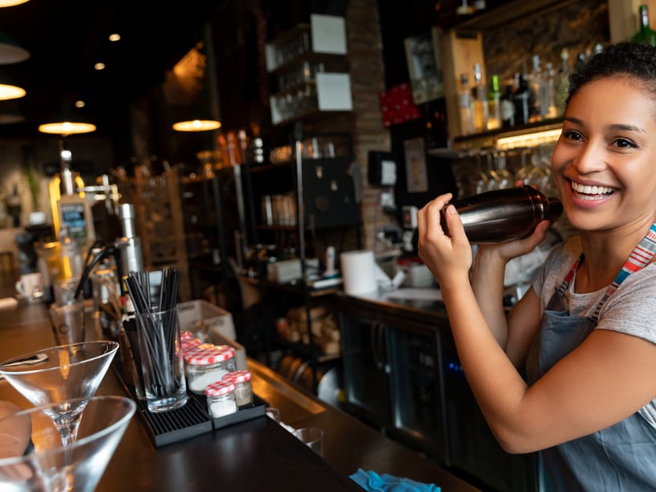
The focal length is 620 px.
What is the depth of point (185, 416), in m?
1.265
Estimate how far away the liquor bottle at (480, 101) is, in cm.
340.2
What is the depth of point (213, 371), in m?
1.406
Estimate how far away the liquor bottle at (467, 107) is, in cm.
341.8
